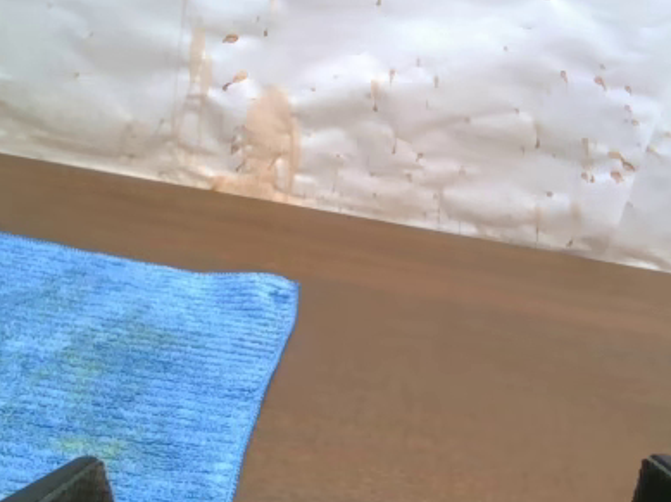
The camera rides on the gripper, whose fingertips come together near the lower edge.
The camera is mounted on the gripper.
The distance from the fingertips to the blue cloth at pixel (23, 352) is 32.8 cm.
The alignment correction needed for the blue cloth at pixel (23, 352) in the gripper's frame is 22.4 cm to the left and 12.0 cm down.
